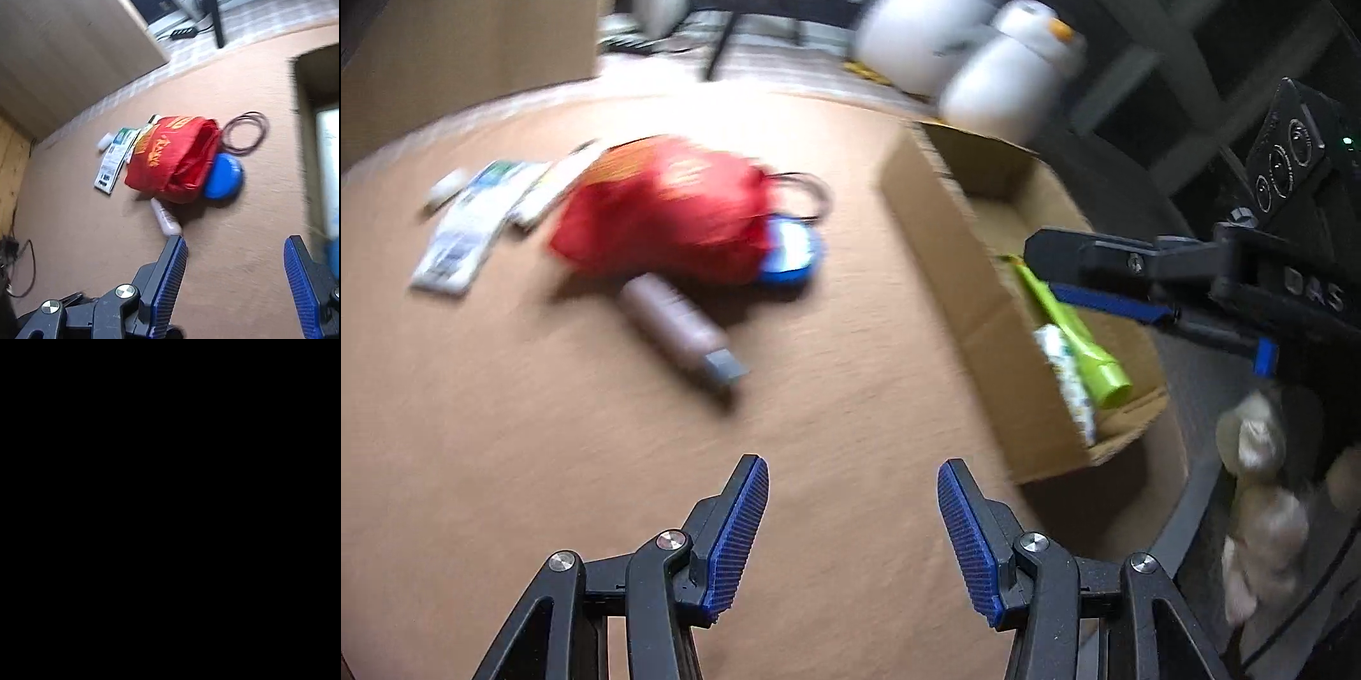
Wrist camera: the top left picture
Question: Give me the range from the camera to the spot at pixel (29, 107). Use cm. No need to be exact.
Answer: ~66 centimetres

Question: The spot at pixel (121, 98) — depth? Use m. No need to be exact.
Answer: ~0.52 metres

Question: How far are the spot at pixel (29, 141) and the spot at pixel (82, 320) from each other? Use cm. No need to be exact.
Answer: ~90 centimetres

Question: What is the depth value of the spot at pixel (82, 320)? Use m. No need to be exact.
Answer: ~0.07 metres

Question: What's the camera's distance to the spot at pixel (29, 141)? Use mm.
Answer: ~830 millimetres

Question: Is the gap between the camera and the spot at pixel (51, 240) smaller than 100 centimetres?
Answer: yes

